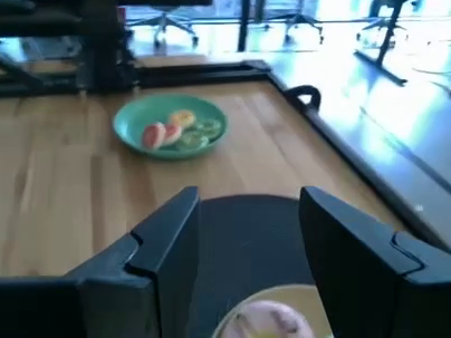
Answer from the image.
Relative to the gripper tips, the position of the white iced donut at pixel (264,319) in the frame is lower.
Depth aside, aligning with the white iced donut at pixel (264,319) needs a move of 26 mm to the right and 209 mm down.
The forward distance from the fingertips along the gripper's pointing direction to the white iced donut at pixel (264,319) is 152 mm.
